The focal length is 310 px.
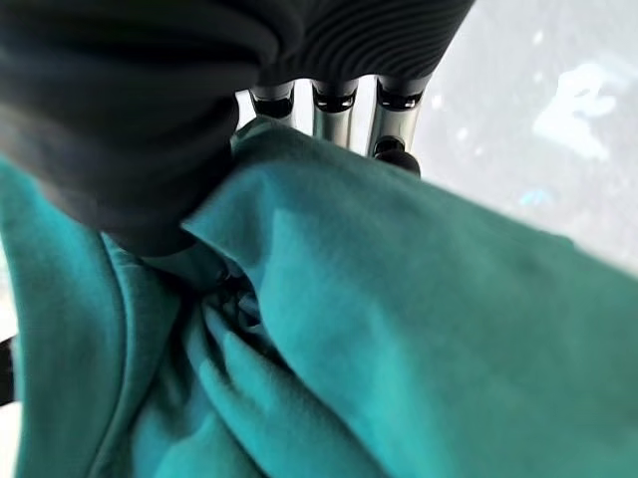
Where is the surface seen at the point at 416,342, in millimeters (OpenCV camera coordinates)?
(23, 18, 64)

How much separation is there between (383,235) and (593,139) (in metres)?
0.53

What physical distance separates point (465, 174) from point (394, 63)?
476 mm

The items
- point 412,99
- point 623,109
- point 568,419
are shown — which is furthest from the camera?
point 623,109

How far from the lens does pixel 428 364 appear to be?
0.204 ft

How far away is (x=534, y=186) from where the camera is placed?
45.1 cm

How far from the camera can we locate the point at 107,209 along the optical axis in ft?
0.20

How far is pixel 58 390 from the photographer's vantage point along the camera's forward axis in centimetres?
6.8

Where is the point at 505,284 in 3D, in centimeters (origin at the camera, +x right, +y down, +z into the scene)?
(4.4, 0.7, 6.9)

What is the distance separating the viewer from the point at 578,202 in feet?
1.41

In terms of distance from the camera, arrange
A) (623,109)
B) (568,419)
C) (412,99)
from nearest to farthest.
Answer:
(568,419) < (412,99) < (623,109)

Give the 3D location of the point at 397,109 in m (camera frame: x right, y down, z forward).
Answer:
(0.030, -0.046, 0.101)

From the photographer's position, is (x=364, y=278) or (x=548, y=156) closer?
(x=364, y=278)

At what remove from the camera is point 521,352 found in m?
0.07

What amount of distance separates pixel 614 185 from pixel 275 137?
535 millimetres

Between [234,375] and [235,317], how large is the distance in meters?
0.01

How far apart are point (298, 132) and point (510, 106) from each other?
513 mm

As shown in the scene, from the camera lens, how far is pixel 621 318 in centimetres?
6.6

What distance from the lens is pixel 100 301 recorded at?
0.243 feet

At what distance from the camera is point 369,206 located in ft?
0.23

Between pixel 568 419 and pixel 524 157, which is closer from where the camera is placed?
pixel 568 419
